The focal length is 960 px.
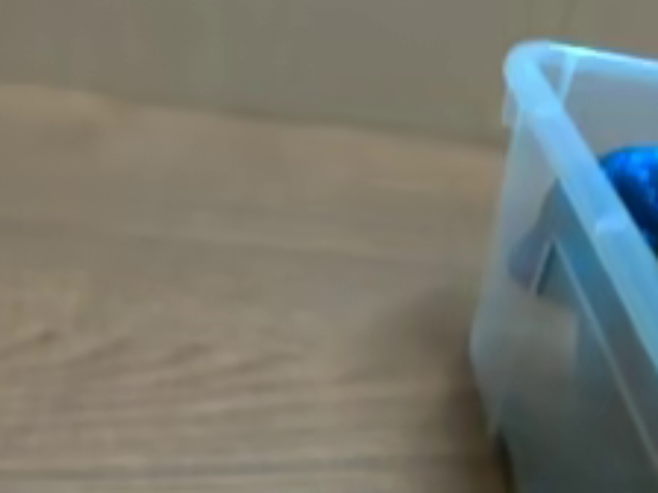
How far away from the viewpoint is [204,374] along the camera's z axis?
15.31 inches

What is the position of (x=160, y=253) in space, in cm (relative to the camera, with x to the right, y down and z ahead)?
(-8.1, 0.3, 45.8)

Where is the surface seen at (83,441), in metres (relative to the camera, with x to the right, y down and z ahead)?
(-0.088, 0.070, 0.343)

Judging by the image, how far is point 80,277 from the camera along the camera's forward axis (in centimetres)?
42.9

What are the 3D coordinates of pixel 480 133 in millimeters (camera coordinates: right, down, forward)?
(103, -77, 652)

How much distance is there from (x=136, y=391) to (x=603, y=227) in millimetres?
192

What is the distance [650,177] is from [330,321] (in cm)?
16.9

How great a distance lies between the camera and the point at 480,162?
24.65 inches

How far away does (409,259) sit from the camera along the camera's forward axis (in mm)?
499

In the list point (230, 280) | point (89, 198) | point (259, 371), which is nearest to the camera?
point (259, 371)

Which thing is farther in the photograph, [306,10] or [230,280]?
[306,10]

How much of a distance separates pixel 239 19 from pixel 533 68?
0.273 metres

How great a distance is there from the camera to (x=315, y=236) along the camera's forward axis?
50.1cm

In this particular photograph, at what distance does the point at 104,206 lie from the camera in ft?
1.595

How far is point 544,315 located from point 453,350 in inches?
4.37

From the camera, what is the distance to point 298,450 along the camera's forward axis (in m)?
0.360

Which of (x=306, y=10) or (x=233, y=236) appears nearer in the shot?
(x=233, y=236)

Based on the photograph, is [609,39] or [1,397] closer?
[1,397]

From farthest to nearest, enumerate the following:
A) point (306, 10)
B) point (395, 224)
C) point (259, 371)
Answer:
point (306, 10) > point (395, 224) > point (259, 371)

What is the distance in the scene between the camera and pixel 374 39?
611mm

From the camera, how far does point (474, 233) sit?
1.770 feet

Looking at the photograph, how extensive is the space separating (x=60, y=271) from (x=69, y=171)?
0.317 feet

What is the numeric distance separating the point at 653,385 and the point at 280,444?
0.173m
